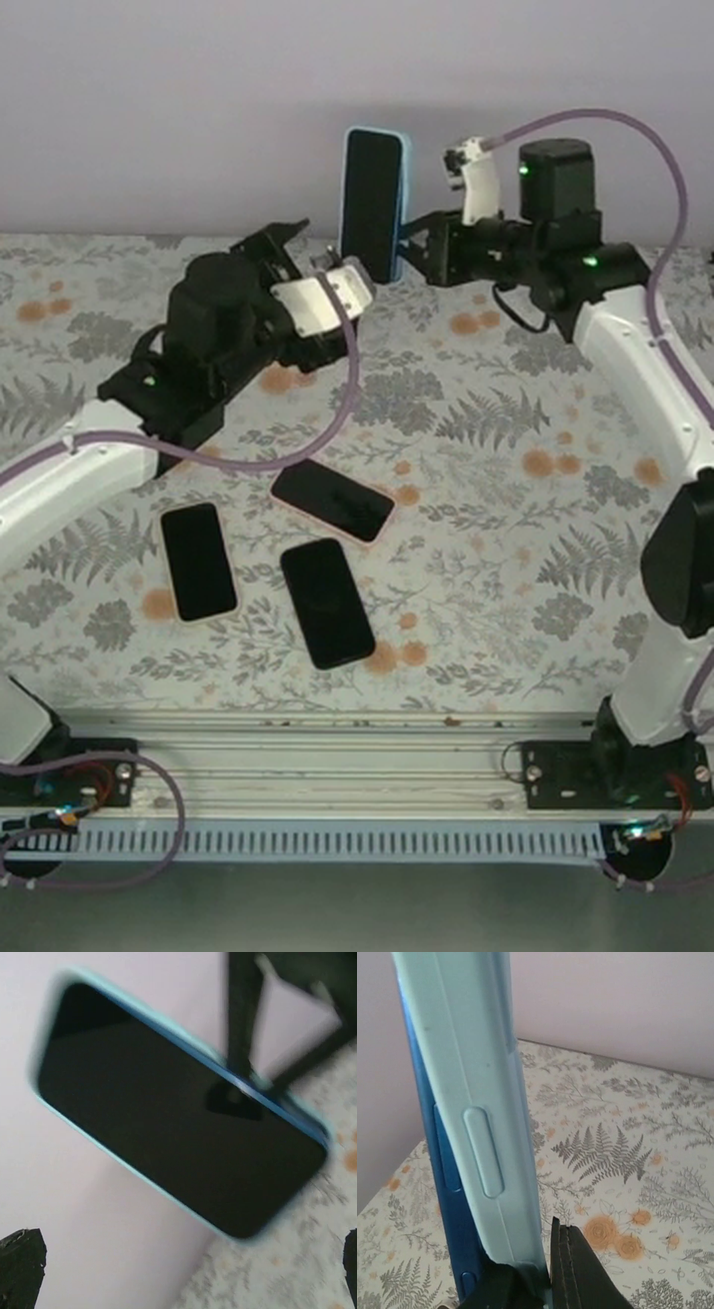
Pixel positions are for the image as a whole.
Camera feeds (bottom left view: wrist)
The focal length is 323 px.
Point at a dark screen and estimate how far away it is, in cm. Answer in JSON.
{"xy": [179, 1112], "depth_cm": 15.1}
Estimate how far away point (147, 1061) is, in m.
0.148
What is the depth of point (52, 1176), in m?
0.411
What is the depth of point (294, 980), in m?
0.109
